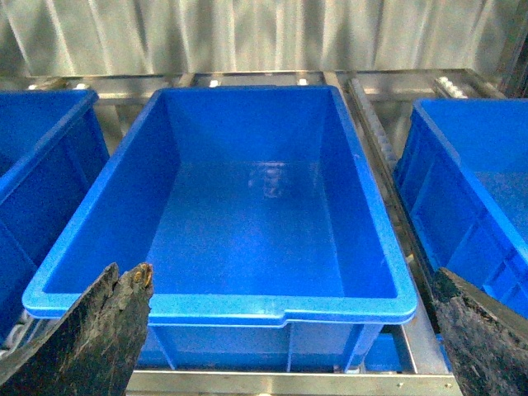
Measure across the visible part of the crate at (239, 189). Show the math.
Real size ≈ 35.5 cm
Opposite edges: (66, 228), (391, 228)
Apparent size = 391 - 66 = 325 px
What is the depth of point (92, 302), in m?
0.079
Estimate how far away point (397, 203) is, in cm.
59.1
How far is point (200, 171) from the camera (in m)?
0.743
